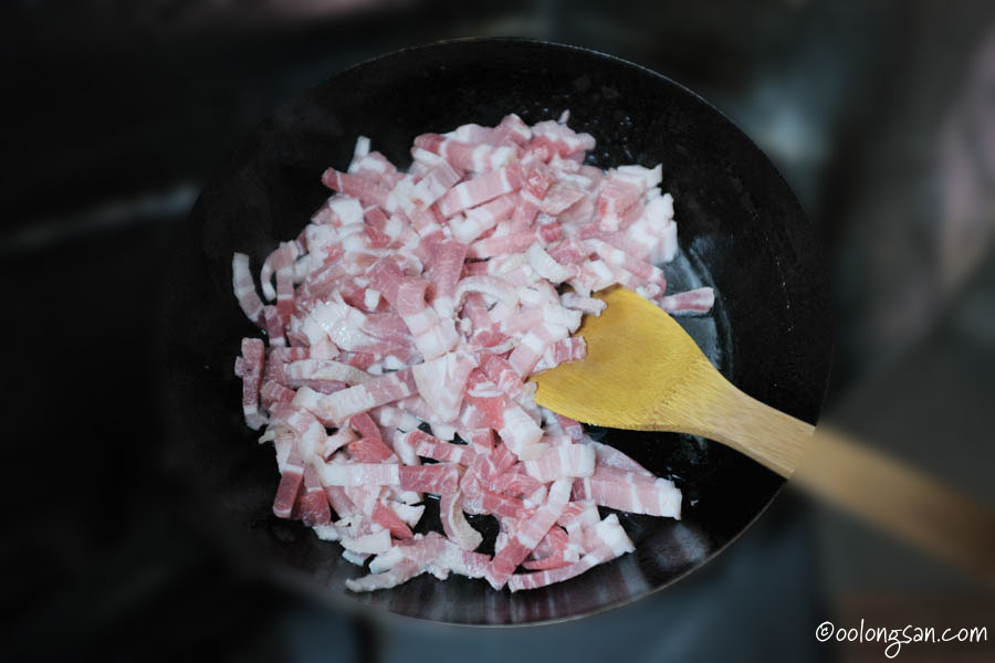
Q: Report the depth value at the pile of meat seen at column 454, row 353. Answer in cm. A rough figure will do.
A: About 44 centimeters.
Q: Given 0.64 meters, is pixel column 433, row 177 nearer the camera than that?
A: yes
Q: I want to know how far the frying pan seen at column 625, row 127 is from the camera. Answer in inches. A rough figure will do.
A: Roughly 19 inches from the viewpoint.
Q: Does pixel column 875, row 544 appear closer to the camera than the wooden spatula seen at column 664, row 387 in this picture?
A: no
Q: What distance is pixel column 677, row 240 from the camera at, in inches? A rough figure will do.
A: Approximately 19 inches.
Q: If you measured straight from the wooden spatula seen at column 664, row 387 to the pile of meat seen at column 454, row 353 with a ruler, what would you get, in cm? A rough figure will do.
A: Roughly 8 centimeters.
